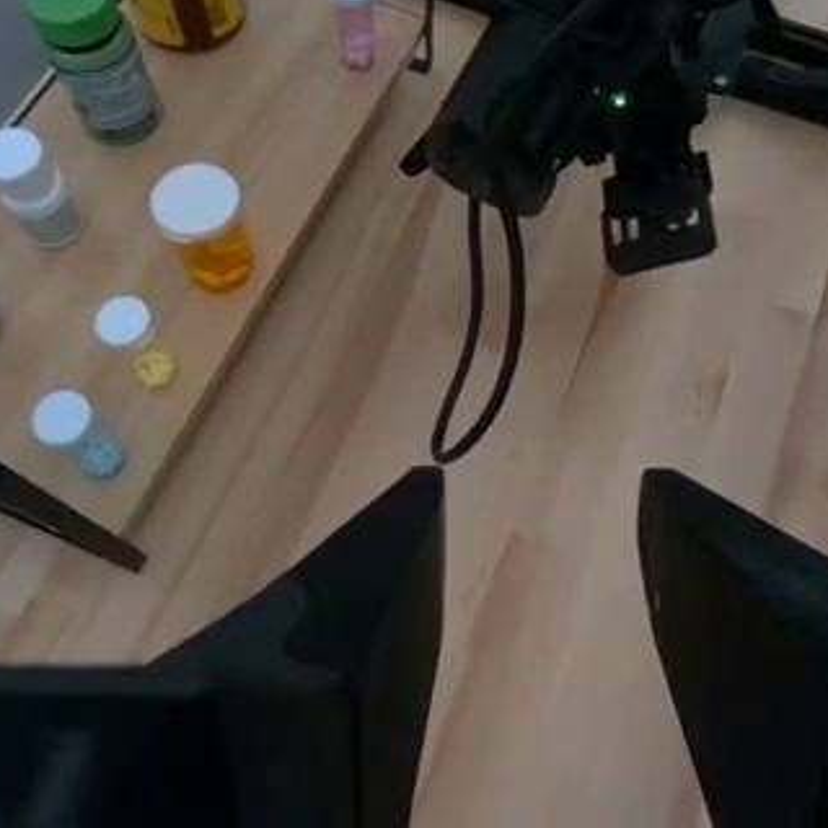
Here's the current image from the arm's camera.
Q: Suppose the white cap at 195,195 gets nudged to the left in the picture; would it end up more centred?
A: No
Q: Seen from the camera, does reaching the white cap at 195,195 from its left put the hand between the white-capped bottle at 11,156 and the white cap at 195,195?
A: Yes
